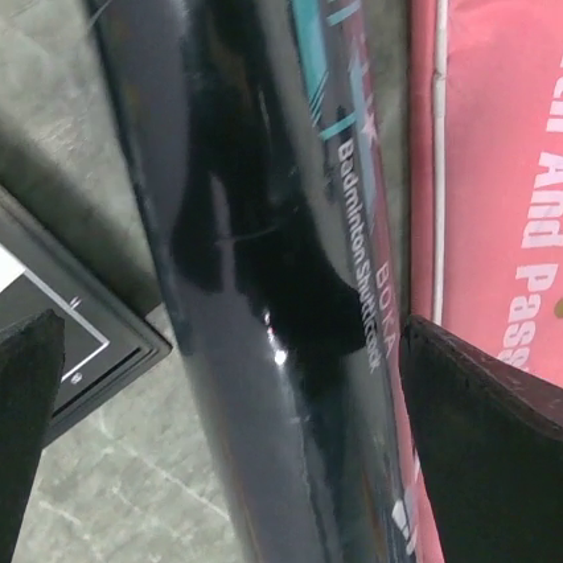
What advance is still needed to bring the fingertips level with the long black tube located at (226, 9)? (Unit: cm) Return JSON.
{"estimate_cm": 2.4}
